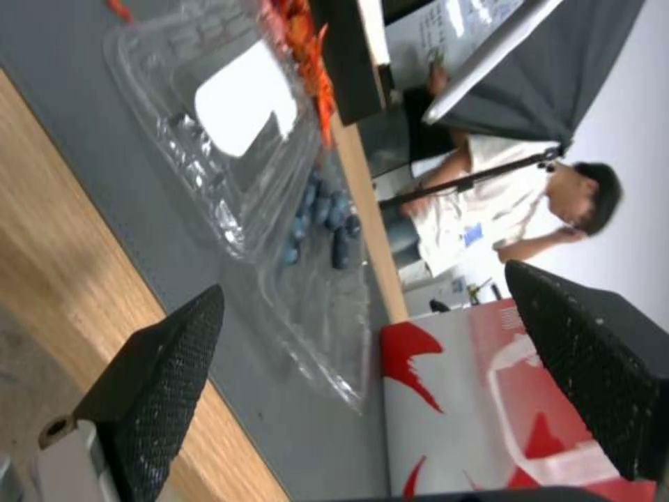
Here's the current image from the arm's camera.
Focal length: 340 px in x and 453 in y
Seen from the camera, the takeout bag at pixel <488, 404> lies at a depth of 0.42 metres.
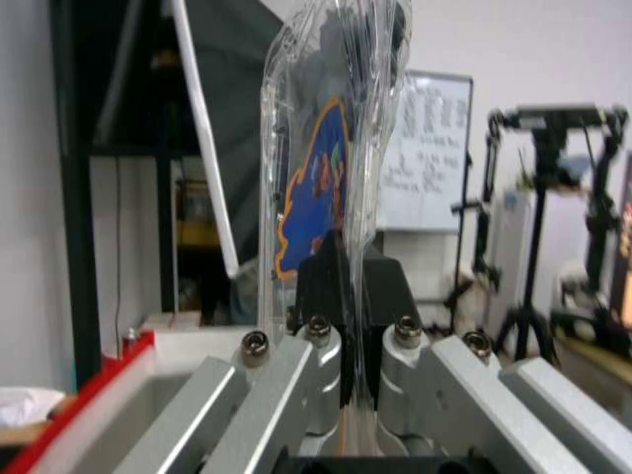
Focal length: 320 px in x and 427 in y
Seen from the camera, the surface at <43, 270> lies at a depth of 0.75 metres.
